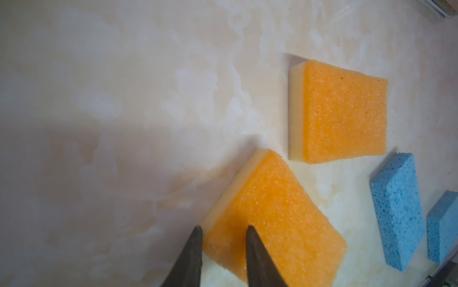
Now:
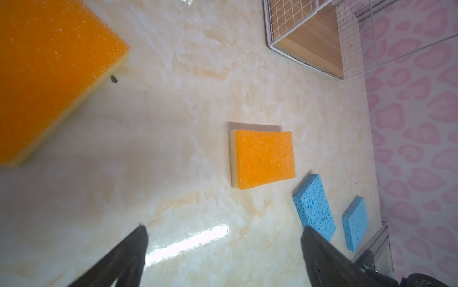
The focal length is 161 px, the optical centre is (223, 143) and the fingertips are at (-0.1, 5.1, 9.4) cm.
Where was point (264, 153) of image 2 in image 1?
[347, 108]
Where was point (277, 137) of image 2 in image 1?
[366, 86]
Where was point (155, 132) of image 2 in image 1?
[171, 51]
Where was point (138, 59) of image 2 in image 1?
out of view
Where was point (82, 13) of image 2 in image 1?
out of view
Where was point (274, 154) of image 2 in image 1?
[361, 112]
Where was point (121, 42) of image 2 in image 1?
out of view
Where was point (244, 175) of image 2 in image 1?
[316, 139]
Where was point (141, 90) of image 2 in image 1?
out of view
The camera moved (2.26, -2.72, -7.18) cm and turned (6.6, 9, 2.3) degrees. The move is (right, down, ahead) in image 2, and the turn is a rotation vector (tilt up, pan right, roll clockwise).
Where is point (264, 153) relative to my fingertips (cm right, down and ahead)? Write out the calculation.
Match in image 1: (347, 108)
Lens distortion: small
Without the rotation = (347, 108) rotated by (-6.6, -9, -2.3) degrees = (308, 126)
Shift in x = 308 - 264 = 44 px
Pixels from centre = 308 - 223 = 85 px
Depth = (focal length * move right - pixels from centre * move ahead) / shift = (161 * 2.26 - 85 * (-7.18)) / 44 = (363.86 - (-610.3)) / 44 = 974.16 / 44 = 22.1 cm
Right of the camera = (x - centre x) * depth / focal length = (264 - 223) * 22.1 / 161 = 5.6 cm
Down from the camera = (y - centre y) * depth / focal length = (153 - 143) * 22.1 / 161 = 1.4 cm
Offset = (right, down, depth) - fingertips = (5.6, 1.4, 22.1) - (-0.1, 5.1, 9.4) = (5.7, -3.7, 12.7) cm
Would the fingertips close on that exact spot? no
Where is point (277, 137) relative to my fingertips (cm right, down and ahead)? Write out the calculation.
Match in image 1: (366, 86)
Lens distortion: small
Without the rotation = (366, 86) rotated by (-6.6, -9, -2.3) degrees = (321, 107)
Shift in x = 321 - 277 = 44 px
Pixels from centre = 321 - 223 = 98 px
Depth = (focal length * move right - pixels from centre * move ahead) / shift = (161 * 2.26 - 98 * (-7.18)) / 44 = (363.86 - (-703.64)) / 44 = 1067.5 / 44 = 24.3 cm
Right of the camera = (x - centre x) * depth / focal length = (277 - 223) * 24.3 / 161 = 8.2 cm
Down from the camera = (y - centre y) * depth / focal length = (137 - 143) * 24.3 / 161 = -0.9 cm
Offset = (right, down, depth) - fingertips = (8.2, -0.9, 24.3) - (-0.1, 5.1, 9.4) = (8.3, -6.0, 14.9) cm
Would the fingertips close on that exact spot? no
